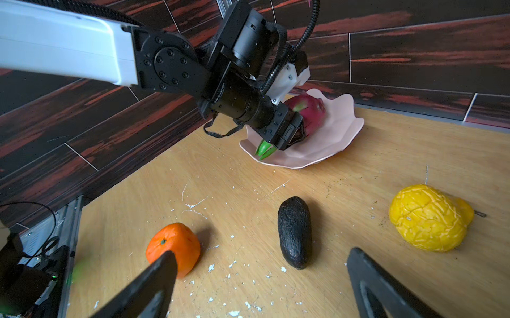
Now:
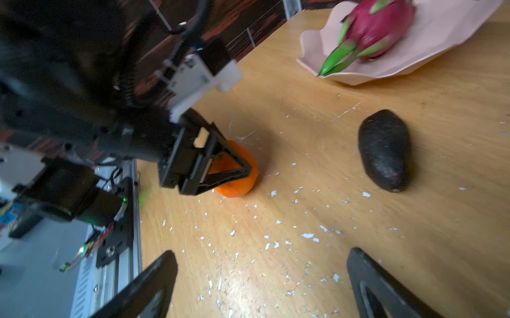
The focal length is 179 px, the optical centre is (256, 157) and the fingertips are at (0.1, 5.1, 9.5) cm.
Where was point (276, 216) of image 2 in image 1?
[210, 292]
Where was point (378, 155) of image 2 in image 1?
[286, 238]
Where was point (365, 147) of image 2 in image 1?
[279, 229]
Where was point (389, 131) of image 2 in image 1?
[294, 217]
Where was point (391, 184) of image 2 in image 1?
[294, 264]
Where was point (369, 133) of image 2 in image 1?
[281, 218]
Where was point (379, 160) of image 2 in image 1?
[286, 243]
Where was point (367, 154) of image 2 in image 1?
[280, 236]
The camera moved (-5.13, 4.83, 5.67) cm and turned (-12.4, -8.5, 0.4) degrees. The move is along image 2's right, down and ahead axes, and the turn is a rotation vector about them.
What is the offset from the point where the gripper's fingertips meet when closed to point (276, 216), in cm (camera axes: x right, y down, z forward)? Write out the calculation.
Same point in image 1: (210, 292)
Lens distortion: small
With the camera's turn undone = (210, 292) rotated by (12.4, 8.5, -0.4) degrees = (242, 237)
Parallax in x = 242 − 276 = -34 px
Pixels from centre = 242 − 256 = -14 px
Depth = (focal length × move right − pixels from centre × move ahead) / parallax = (179 × (-5.13) − (-14) × 5.67) / (-34) = (-918.27 − (-79.38)) / (-34) = -838.89 / (-34) = 24.7 cm
Right of the camera ≈ 2.8 cm
Down from the camera ≈ 7.5 cm
Offset = (right, down, depth) − fingertips = (2.8, 7.5, 24.7) − (0.1, 5.1, 9.5) = (2.7, 2.4, 15.2) cm
Between the fingers? no
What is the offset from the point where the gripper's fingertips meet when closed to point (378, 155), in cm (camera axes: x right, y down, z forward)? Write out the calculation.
Same point in image 1: (286, 238)
Lens distortion: small
With the camera's turn undone = (286, 238) rotated by (12.4, 8.5, -0.4) degrees = (312, 197)
Parallax in x = 312 − 378 = -66 px
Pixels from centre = 312 − 256 = 56 px
Depth = (focal length × move right − pixels from centre × move ahead) / parallax = (179 × (-5.13) − 56 × 5.67) / (-66) = (-918.27 − 317.52) / (-66) = -1235.79 / (-66) = 18.7 cm
Right of the camera = (x − centre x) × depth / focal length = (378 − 256) × 18.7 / 179 = 12.7 cm
Down from the camera = (y − centre y) × depth / focal length = (155 − 157) × 18.7 / 179 = -0.2 cm
Offset = (right, down, depth) − fingertips = (12.7, -0.2, 18.7) − (0.1, 5.1, 9.5) = (12.6, -5.3, 9.2) cm
Between the fingers? no
